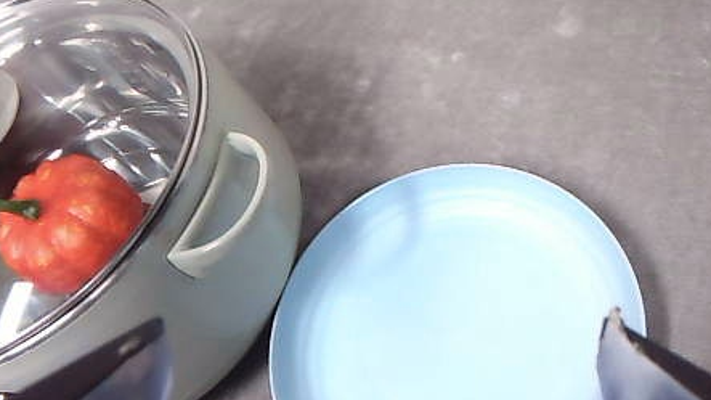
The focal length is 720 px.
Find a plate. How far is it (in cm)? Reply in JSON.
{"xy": [455, 344], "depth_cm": 39.4}
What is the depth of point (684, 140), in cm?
41.3
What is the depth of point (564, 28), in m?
0.482
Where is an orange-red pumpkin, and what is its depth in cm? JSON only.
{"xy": [68, 217], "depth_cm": 39.6}
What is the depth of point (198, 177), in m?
0.346
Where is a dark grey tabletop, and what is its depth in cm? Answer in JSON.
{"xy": [580, 7], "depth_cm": 48.6}
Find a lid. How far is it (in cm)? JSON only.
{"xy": [98, 87], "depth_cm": 46.7}
